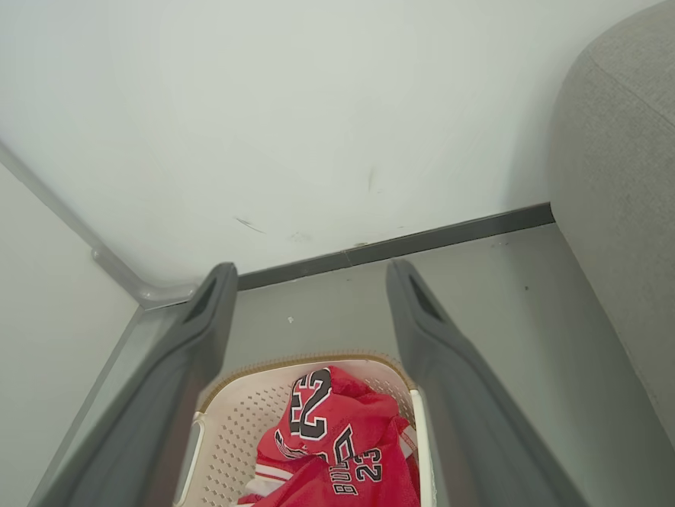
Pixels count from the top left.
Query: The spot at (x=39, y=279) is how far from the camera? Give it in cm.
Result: 64.2 cm
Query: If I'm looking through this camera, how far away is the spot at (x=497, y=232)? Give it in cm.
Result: 70.3 cm
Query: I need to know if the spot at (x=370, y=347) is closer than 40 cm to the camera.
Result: nope
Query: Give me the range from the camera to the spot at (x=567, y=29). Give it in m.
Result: 0.466 m
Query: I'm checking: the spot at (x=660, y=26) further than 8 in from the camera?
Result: yep
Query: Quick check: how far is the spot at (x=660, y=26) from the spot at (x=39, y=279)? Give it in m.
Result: 0.911 m
